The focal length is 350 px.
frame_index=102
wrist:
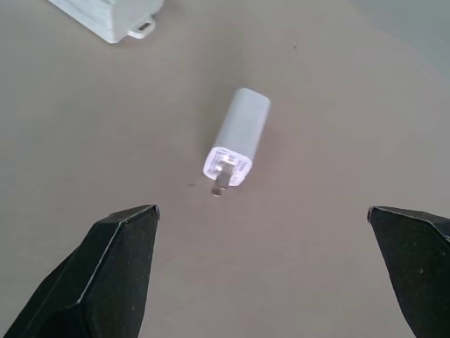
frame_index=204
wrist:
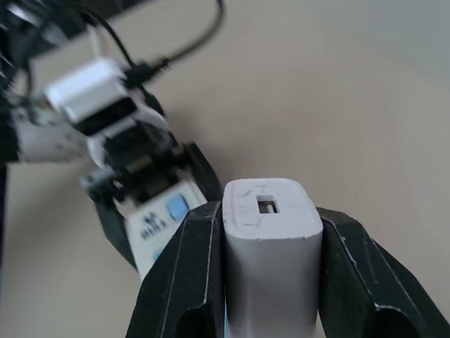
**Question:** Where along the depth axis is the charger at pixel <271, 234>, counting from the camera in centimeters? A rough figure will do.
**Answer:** 7 centimetres

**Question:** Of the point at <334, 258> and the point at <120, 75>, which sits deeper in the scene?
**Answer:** the point at <120, 75>

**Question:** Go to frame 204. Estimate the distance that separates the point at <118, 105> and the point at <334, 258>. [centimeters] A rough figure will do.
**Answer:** 19 centimetres

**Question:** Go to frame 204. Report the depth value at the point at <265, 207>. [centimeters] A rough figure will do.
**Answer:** 9 centimetres

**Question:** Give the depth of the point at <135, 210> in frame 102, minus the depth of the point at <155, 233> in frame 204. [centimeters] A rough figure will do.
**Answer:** -12 centimetres

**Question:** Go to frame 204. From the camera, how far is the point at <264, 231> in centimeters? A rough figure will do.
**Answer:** 7 centimetres

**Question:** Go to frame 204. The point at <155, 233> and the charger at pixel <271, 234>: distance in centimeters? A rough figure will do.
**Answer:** 16 centimetres

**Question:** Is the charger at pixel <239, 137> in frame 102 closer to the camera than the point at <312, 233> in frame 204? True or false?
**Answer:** false

